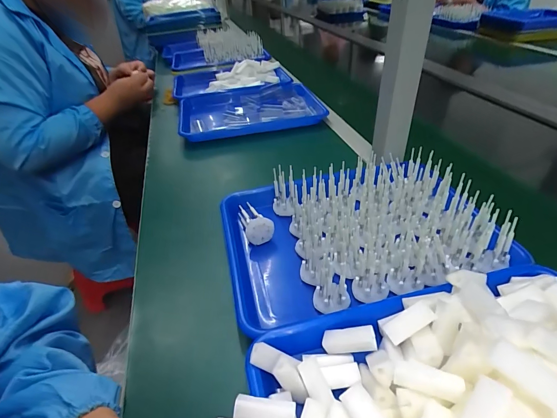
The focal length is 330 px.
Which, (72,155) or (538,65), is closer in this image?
(72,155)

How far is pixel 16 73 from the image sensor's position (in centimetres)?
74.9

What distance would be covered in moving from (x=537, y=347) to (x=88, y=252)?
1.113 m

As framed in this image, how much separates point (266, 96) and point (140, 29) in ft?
6.881

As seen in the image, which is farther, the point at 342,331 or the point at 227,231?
the point at 227,231

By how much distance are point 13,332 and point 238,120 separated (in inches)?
22.81

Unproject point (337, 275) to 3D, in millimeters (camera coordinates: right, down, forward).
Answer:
(70, 78, 384)

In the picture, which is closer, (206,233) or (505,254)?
(505,254)

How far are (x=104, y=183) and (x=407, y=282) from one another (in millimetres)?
845

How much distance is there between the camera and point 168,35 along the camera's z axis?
165.8 cm

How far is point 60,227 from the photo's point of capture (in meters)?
0.972

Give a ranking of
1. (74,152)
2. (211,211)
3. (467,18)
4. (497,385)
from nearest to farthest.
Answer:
(497,385)
(211,211)
(74,152)
(467,18)

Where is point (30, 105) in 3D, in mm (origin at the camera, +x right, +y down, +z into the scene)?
(-577, -241, 761)

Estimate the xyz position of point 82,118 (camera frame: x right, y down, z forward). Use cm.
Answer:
(-51.8, -24.0, 86.4)

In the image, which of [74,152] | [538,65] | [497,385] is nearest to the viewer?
[497,385]

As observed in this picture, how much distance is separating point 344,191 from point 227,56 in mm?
871

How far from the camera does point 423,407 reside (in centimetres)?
22.4

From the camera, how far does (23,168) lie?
2.580 ft

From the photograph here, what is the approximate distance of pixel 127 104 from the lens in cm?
96.1

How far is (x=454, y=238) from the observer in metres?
0.390

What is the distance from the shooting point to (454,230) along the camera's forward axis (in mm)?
393

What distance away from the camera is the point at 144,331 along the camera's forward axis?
0.835 meters

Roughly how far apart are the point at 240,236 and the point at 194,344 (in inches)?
18.85
